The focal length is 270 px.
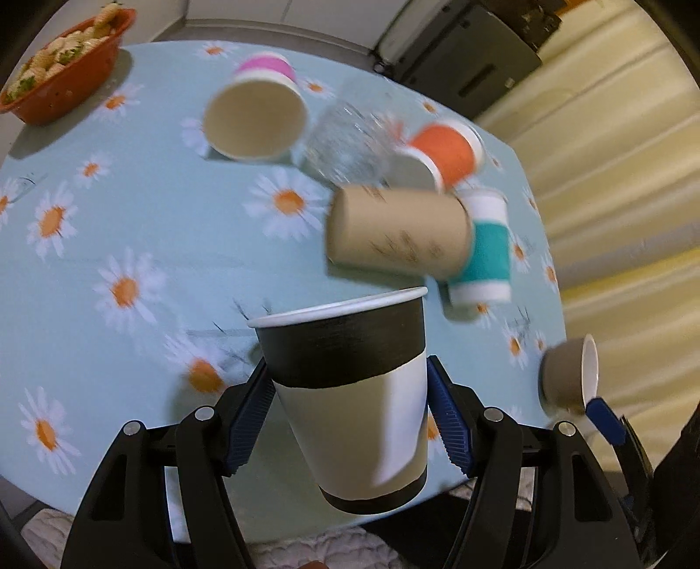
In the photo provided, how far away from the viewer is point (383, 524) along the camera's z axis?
0.525 ft

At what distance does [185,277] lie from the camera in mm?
148

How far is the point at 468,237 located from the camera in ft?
0.560

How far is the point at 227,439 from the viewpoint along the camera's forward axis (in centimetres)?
6.5

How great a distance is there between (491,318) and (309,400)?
0.242 m

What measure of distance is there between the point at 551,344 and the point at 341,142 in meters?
0.388

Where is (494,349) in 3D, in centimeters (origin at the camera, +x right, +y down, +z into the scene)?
(15.1, 5.9, 25.2)

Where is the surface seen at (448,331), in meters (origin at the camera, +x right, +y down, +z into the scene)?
(0.086, 0.034, 0.228)

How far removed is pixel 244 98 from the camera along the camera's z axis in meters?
0.130

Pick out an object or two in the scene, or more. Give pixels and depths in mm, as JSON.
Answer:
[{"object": "daisy-print table", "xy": [131, 209], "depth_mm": 137}, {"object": "kraft cup", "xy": [398, 232], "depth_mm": 160}, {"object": "teal cup", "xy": [485, 254], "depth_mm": 192}, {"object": "pink cup", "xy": [258, 113], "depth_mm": 145}, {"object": "orange cup", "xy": [442, 152], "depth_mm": 200}, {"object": "black-and-white paper cup", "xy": [355, 394], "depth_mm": 79}]

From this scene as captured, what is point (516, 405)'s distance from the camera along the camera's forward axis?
0.832 ft

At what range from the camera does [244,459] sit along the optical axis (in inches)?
2.81

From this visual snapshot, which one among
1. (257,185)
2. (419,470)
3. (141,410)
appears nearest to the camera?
(419,470)

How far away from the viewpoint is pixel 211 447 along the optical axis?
0.062 metres

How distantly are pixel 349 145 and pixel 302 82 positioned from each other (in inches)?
5.92

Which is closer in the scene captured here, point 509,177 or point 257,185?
point 257,185

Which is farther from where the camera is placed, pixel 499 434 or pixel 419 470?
pixel 419 470

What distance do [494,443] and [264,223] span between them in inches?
7.14
